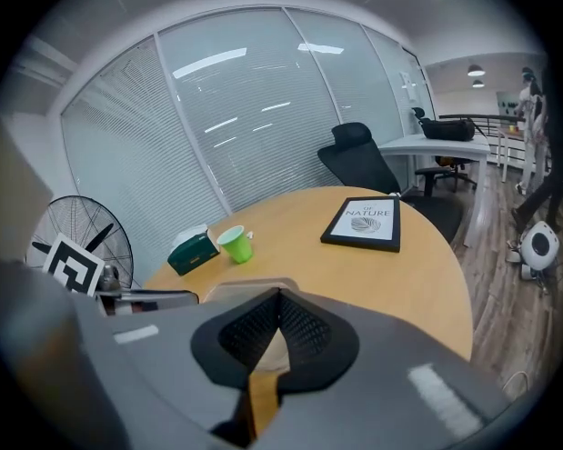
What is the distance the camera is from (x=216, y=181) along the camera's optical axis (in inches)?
32.11

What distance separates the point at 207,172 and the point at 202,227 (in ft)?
1.710

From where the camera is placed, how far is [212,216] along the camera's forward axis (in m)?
0.873

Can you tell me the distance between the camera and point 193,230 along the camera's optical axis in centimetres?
42.1

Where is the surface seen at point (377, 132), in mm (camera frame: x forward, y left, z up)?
(1073, -978, 943)

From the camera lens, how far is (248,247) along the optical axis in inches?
13.31

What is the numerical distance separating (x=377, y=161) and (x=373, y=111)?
73.7cm

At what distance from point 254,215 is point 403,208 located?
1.838 feet

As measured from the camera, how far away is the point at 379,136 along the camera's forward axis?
1.101 meters

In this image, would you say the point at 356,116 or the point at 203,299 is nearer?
the point at 203,299

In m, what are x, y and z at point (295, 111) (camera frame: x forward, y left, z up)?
(0.811, -0.099, 0.813)

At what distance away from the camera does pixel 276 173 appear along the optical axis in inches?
36.30

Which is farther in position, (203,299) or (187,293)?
(203,299)

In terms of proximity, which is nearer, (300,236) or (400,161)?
(300,236)

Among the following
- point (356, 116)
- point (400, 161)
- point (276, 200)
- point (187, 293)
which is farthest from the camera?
point (400, 161)

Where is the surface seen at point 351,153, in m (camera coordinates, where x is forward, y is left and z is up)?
(0.830, -0.488, 0.498)

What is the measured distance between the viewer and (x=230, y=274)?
0.315m

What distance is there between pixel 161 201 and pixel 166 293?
0.905 m

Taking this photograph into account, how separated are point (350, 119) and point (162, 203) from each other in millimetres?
1607

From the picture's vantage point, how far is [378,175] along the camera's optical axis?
822 millimetres

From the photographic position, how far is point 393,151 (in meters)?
0.899

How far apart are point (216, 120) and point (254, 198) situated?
0.577 metres

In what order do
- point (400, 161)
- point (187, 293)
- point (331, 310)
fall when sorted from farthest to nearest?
point (400, 161) → point (187, 293) → point (331, 310)
